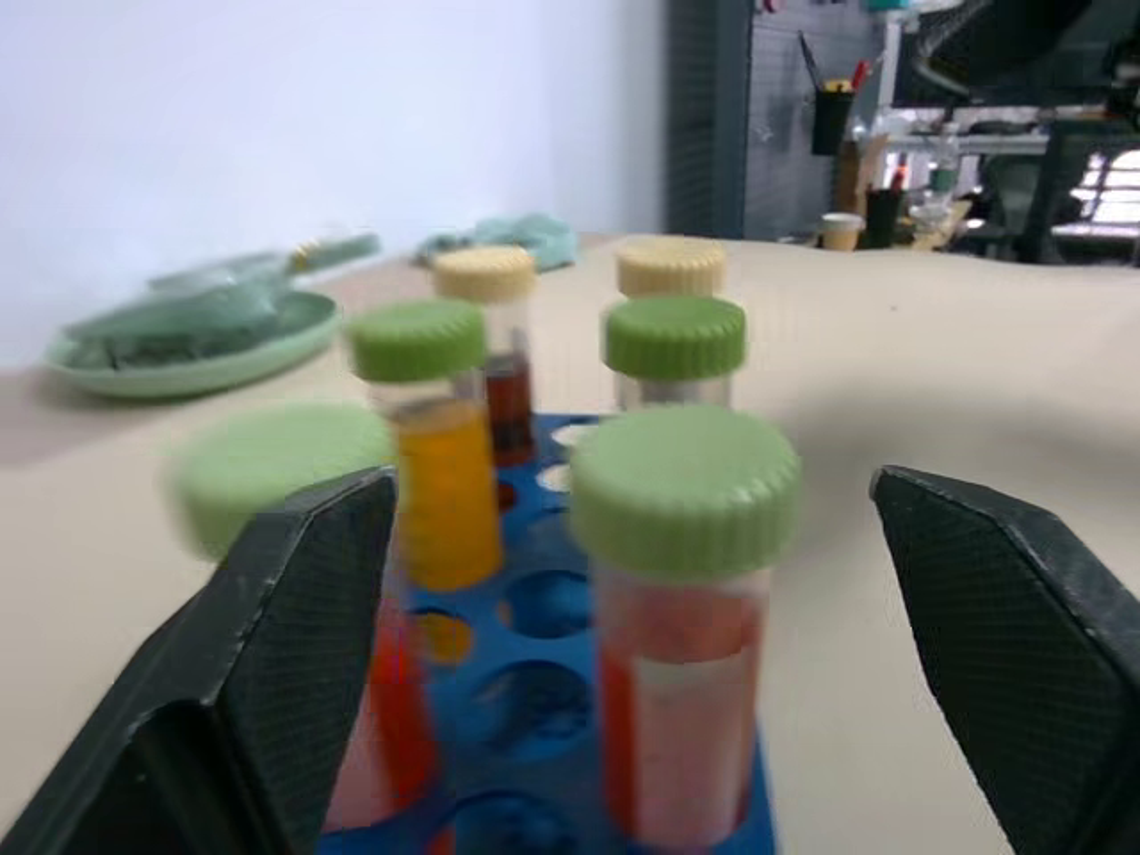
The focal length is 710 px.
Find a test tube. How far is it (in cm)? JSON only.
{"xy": [674, 348], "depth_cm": 15.7}
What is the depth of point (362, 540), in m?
0.090
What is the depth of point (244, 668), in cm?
6.0
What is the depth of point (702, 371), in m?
0.161
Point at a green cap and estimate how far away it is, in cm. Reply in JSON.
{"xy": [683, 490], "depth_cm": 9.9}
